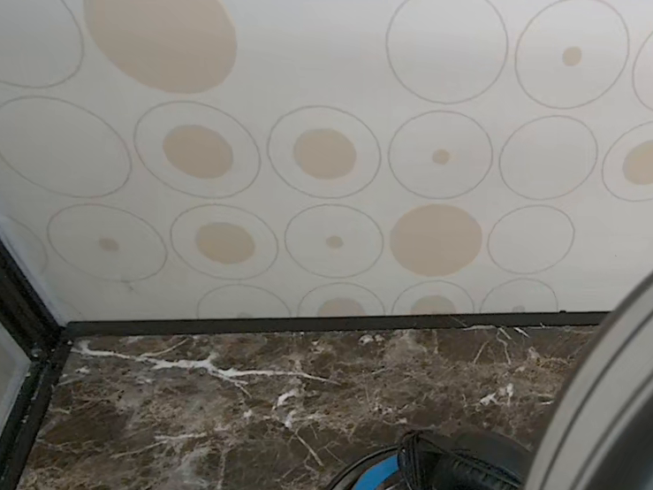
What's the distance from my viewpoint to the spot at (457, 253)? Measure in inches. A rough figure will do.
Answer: Around 27 inches
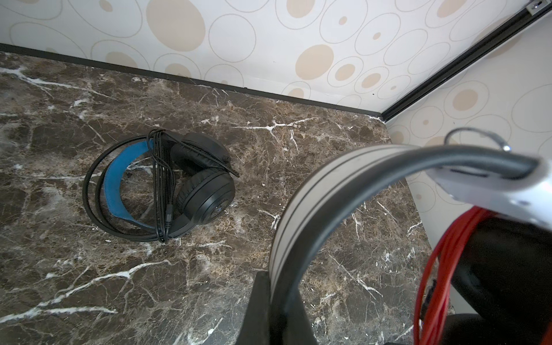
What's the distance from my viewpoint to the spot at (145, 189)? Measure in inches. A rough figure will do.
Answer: Around 14 inches
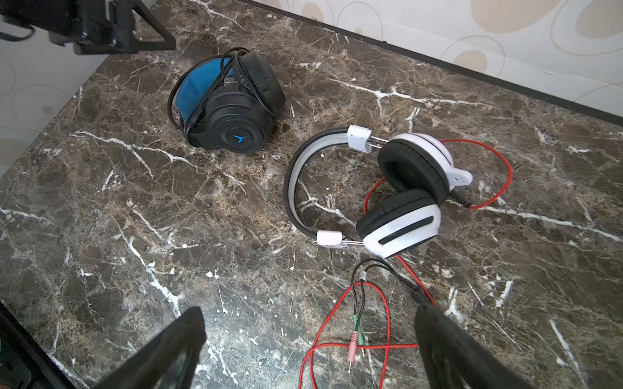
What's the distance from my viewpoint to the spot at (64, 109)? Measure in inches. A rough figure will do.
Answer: Around 19 inches
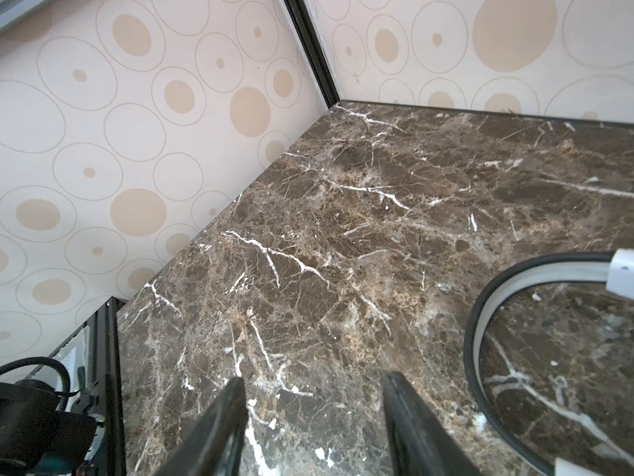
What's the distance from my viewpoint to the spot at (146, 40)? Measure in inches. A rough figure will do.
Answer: Around 19 inches
